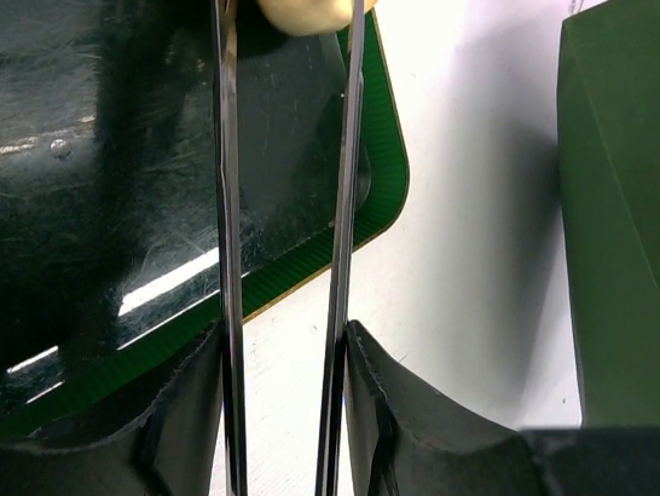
**Question:** In this picture, how far from the camera is the point at (478, 359)?
[a] 37.4 centimetres [b] 59.7 centimetres
**Answer:** [a] 37.4 centimetres

**Question:** Given 21 centimetres, is the point at (491, 220) nearer the camera than that?
[a] No [b] Yes
**Answer:** [a] No

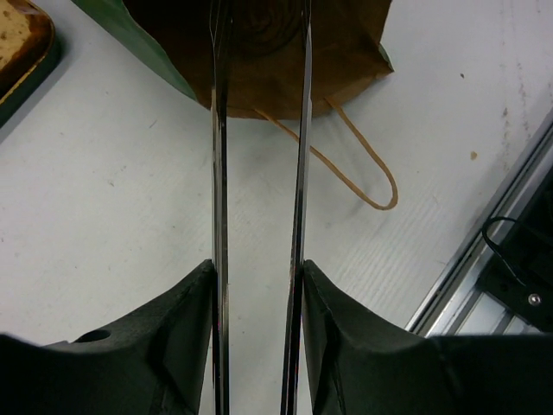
**Question:** In this picture, how far from the camera is the point at (25, 150)?
[a] 62.5 centimetres [b] 29.4 centimetres
**Answer:** [b] 29.4 centimetres

**Question:** Given 14 centimetres, is the point at (301, 114) nearer the camera than that?
[a] No [b] Yes
**Answer:** [a] No

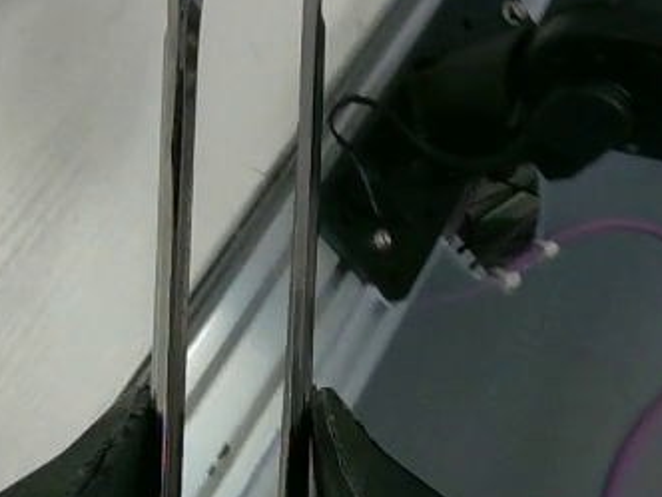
**Question:** In this picture, how far from the camera is the point at (429, 86)?
[a] 16.7 centimetres [b] 37.2 centimetres [c] 24.9 centimetres [d] 55.6 centimetres
**Answer:** [b] 37.2 centimetres

**Question:** Given 21 centimetres, is the point at (527, 244) nearer the camera than that?
[a] No [b] Yes
**Answer:** [a] No

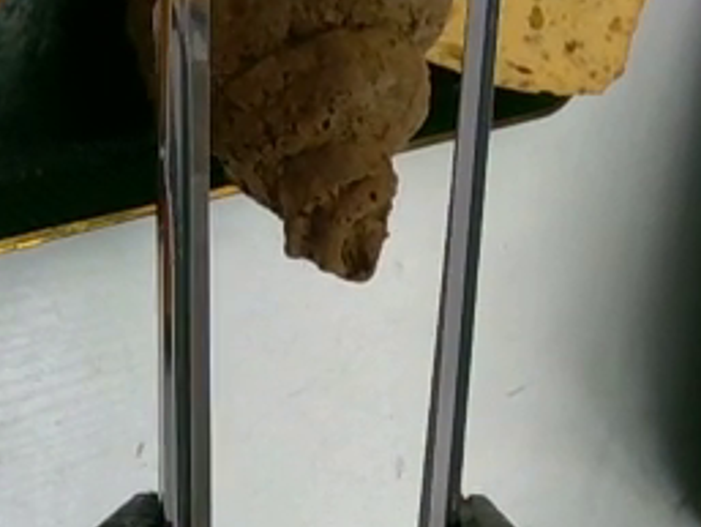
**Question:** In this picture, how far from the camera is the point at (246, 88)?
[a] 43.9 centimetres [b] 20.8 centimetres
**Answer:** [b] 20.8 centimetres

**Question:** Given 50 centimetres, is the point at (595, 159) nearer the camera than that?
[a] No [b] Yes
**Answer:** [b] Yes

